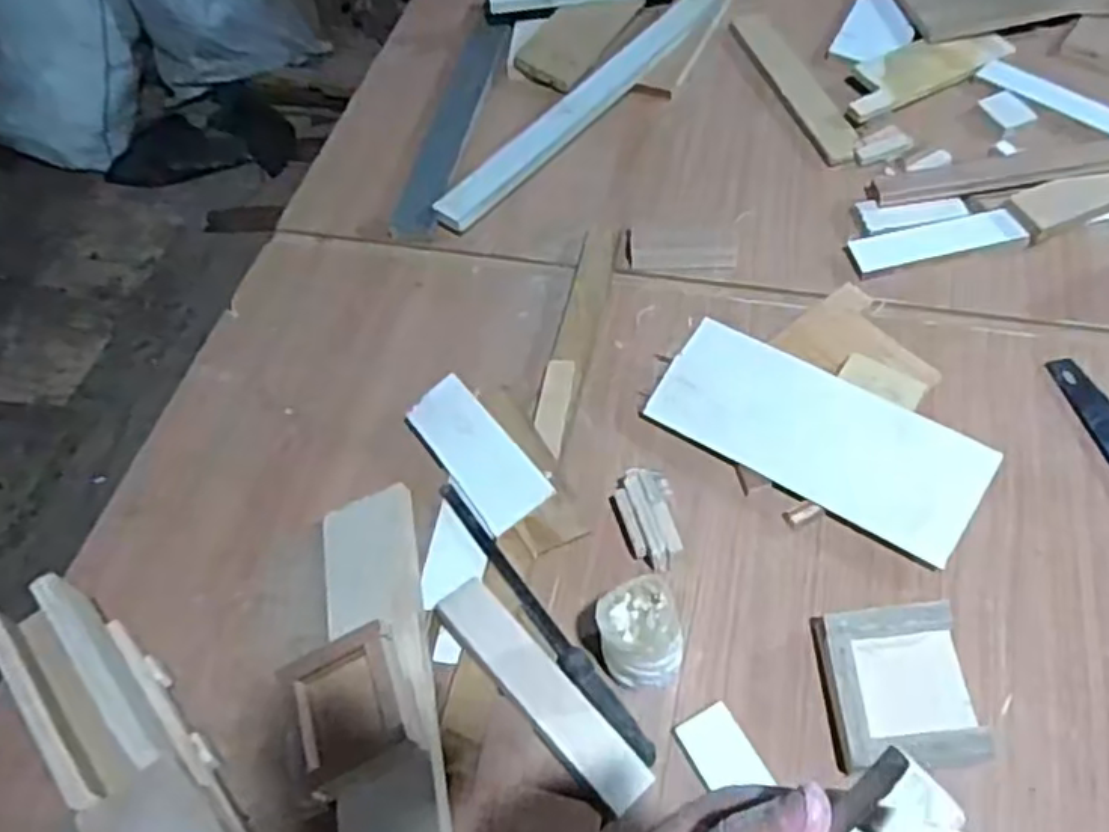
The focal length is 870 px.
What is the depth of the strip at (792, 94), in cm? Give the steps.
Edges: (744, 14), (852, 163)
True size ≈ 24.0 cm
Size in the image = √((852 - 744)² + (163 - 14)²) = 184 px
Distance = focal length · true size / size in the image = 870 · 24.0 / 184 = 113.5 cm
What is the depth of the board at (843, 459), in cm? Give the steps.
Edges: (671, 360), (972, 518)
True size ≈ 31.4 cm
Size in the image = √((972 - 671)² + (518 - 360)²) = 340 px
Distance = focal length · true size / size in the image = 870 · 31.4 / 340 = 80.3 cm
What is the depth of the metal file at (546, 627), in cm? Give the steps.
Edges: (442, 494), (656, 759)
True size ≈ 28.9 cm
Size in the image = √((656 - 442)² + (759 - 494)²) = 341 px
Distance = focal length · true size / size in the image = 870 · 28.9 / 341 = 73.7 cm
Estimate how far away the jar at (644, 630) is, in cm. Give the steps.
Edges: (640, 575), (640, 687)
True size ≈ 8.9 cm
Size in the image = 687 - 575 = 112 px
Distance = focal length · true size / size in the image = 870 · 8.9 / 112 = 69.1 cm
